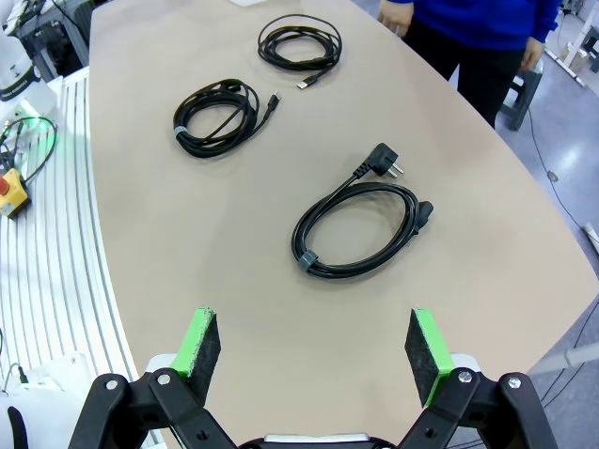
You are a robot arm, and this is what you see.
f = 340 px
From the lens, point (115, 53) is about 23.2 in away.
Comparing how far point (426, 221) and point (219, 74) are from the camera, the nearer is point (426, 221).
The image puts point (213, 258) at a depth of 14.9 in.
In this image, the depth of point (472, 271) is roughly 14.5 in.
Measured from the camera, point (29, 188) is 24.0 in away.
